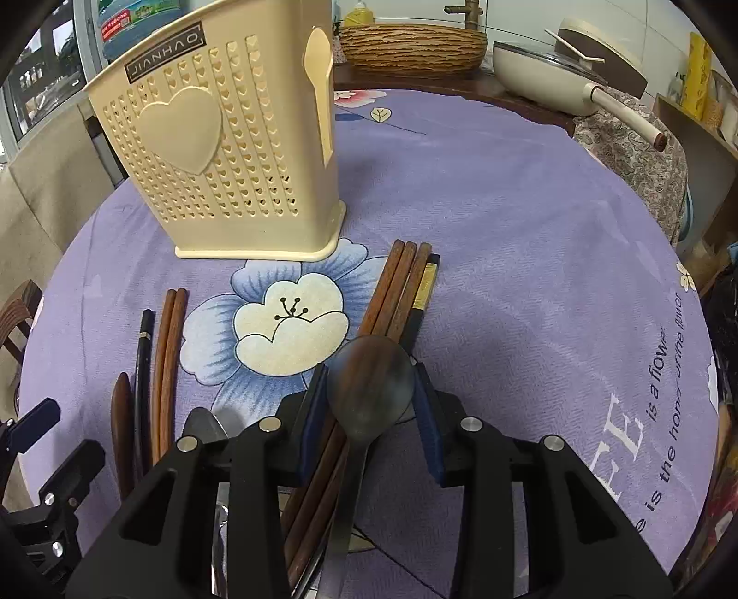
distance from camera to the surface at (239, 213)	0.149 meters
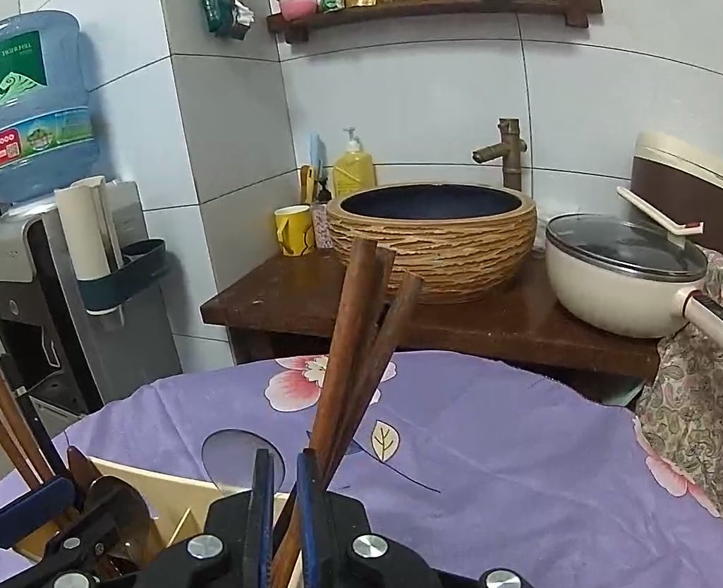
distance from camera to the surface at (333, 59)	0.957 meters
